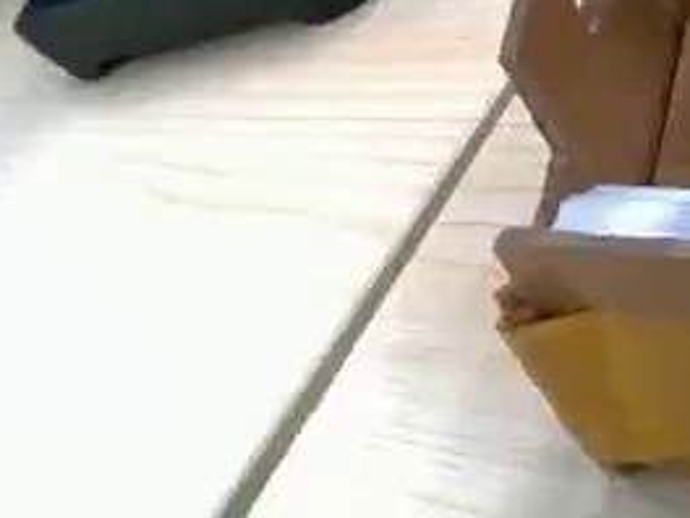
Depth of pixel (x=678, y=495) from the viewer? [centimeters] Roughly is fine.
Around 21 cm.
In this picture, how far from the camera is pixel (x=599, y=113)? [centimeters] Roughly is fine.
Estimated at 20 cm.
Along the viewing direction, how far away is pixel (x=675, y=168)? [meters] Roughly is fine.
Roughly 0.21 m from the viewpoint.
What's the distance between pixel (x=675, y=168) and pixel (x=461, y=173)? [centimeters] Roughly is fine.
Around 11 cm, point to point.
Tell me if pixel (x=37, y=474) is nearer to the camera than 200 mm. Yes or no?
No
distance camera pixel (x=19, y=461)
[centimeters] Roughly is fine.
Close to 33 cm.
